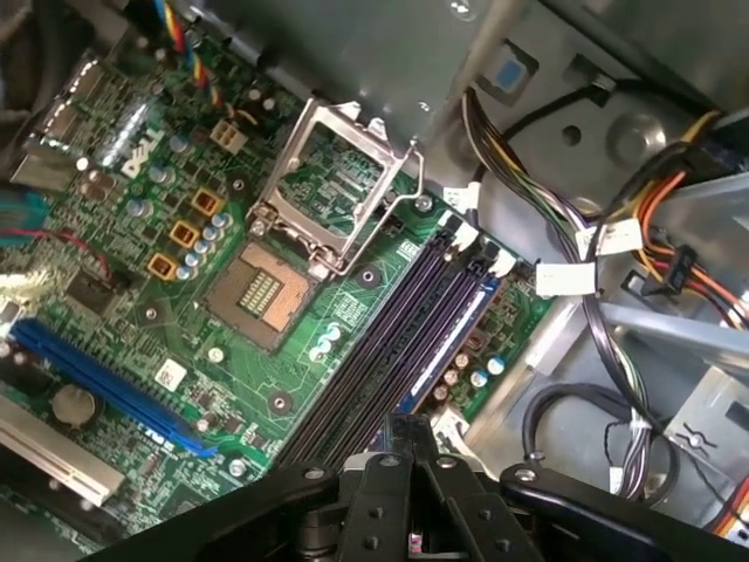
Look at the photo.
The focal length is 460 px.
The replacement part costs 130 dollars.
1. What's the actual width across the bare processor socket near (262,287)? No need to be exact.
A grasp on the bare processor socket near (262,287) requires a jaw opening of about 4 centimetres.
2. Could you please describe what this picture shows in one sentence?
A black gripper reaches into an open metal computer case containing a green circuit board, a raised metal socket frame, long slots and bundles of cables.
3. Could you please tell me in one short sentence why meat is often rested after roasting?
Resting helps the meat keep more of its juices when it is cut.
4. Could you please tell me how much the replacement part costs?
The replacement part costs 130 dollars.
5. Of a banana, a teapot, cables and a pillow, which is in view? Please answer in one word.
Cables
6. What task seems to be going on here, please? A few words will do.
Assembling or repairing a computer
